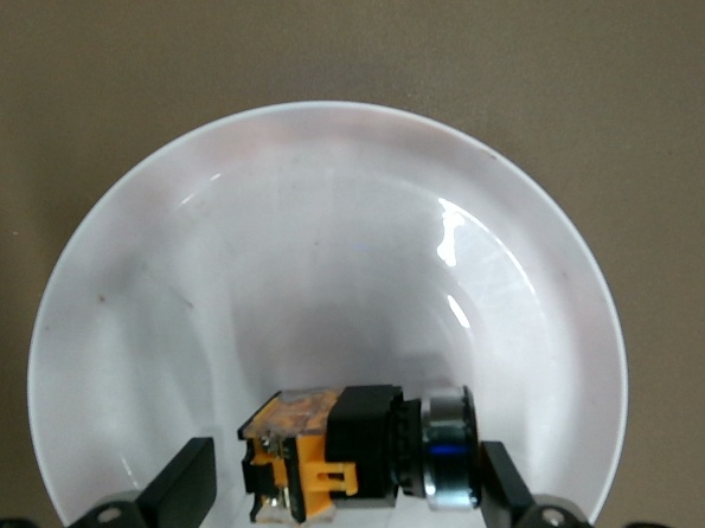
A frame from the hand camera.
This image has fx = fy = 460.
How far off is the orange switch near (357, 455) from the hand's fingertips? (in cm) 4.2
